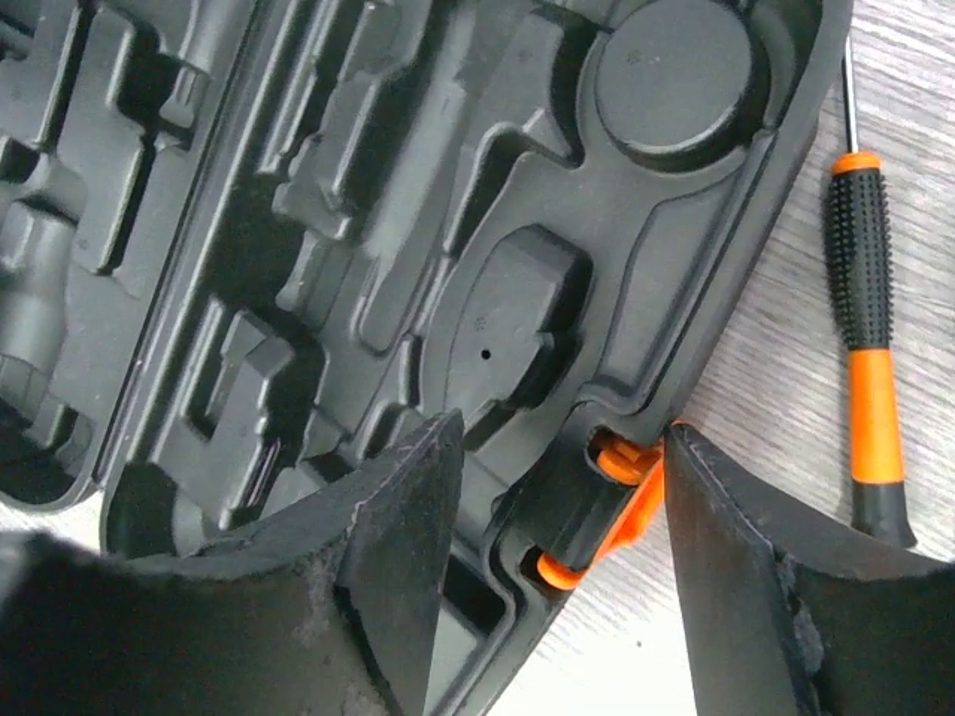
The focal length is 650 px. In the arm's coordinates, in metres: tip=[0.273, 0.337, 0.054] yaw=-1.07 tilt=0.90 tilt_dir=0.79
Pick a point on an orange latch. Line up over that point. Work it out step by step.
Orange latch: pixel (628, 463)
Going straight down, the gripper lands at: (560, 432)
Offset right in the picture: about 0.019 m
Offset up in the picture: about -0.003 m
Picture right, in the arm's axes = (cos(yaw), sin(yaw)) = (cos(-1.07), sin(-1.07)) = (0.480, -0.877)
Picture up, in the arm's axes = (-sin(yaw), cos(yaw)) = (0.877, 0.480)
Move = offset right * picture right + offset up * picture up = 0.019 * (0.480, -0.877) + (-0.003) * (0.877, 0.480) = (0.006, -0.018) m
Goal = tip + move = (0.273, 0.337) + (0.006, -0.018) = (0.279, 0.319) m
Length of the move = sqrt(0.006^2 + (-0.018)^2) = 0.019 m
Already lined up (within 0.02 m)? 0.019 < 0.02, so yes
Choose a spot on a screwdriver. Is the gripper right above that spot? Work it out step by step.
Screwdriver: pixel (857, 224)
Going straight down, the gripper lands at: (560, 432)
Offset right in the picture: about 0.064 m
Offset up in the picture: about 0.050 m
Picture right, in the arm's axes = (cos(yaw), sin(yaw)) = (cos(-1.07), sin(-1.07)) = (0.480, -0.877)
Picture up, in the arm's axes = (-sin(yaw), cos(yaw)) = (0.877, 0.480)
Move = offset right * picture right + offset up * picture up = 0.064 * (0.480, -0.877) + 0.050 * (0.877, 0.480) = (0.075, -0.032) m
Goal = tip + move = (0.273, 0.337) + (0.075, -0.032) = (0.348, 0.305) m
Length of the move = sqrt(0.075^2 + (-0.032)^2) = 0.082 m
Lined up (within 0.02 m)? 0.082 >= 0.02, so no
